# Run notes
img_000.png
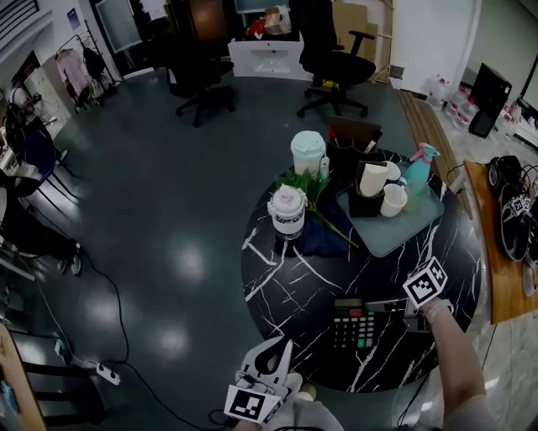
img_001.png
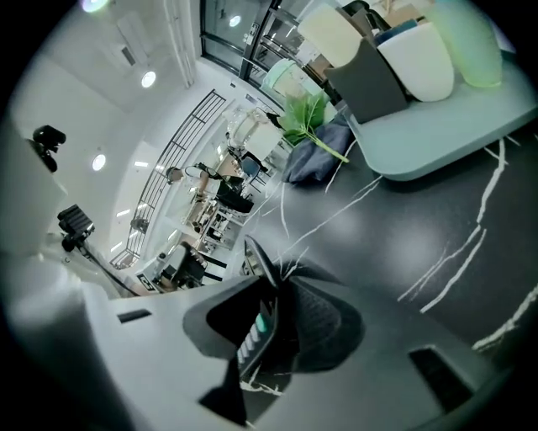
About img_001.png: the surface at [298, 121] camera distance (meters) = 0.25
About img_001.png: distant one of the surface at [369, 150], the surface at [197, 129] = surface at [197, 129]
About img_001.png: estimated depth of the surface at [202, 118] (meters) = 3.59
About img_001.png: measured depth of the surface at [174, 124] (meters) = 3.30
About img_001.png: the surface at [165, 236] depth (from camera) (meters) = 3.99
